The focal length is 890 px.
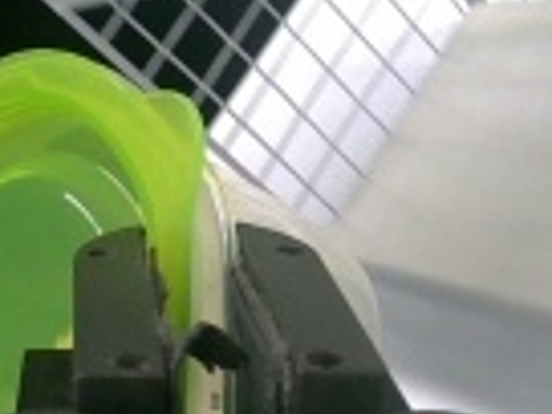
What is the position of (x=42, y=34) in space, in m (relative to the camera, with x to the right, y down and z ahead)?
(-0.322, -0.238, 1.188)

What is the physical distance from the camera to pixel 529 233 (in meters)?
0.366

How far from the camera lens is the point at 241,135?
0.587m

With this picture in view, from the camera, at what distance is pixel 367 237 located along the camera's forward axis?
1.399ft

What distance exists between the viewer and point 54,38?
119.8 centimetres

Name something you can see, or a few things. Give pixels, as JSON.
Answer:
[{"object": "green bowl", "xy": [2, 298]}]

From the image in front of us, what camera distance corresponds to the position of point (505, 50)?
1.443 feet

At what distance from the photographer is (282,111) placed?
57.1 centimetres

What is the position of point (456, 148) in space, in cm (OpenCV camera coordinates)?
(7.9, -2.6, 42.3)

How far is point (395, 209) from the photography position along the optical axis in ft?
1.395

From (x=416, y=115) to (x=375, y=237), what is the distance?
0.071 m

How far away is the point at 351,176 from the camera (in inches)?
19.04
